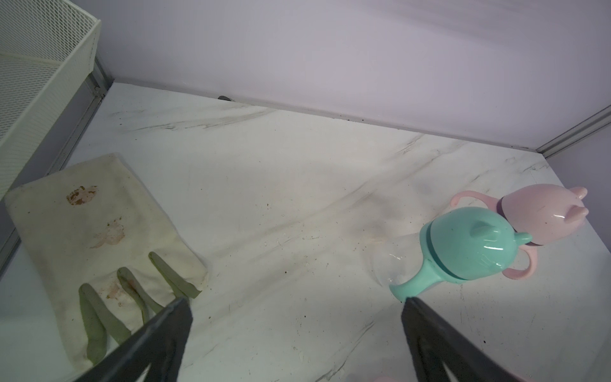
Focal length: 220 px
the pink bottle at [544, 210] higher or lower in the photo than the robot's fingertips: higher
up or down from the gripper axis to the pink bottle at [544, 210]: down
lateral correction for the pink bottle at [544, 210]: right
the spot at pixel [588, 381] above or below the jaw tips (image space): below
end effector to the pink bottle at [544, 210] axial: 15.3 centimeters
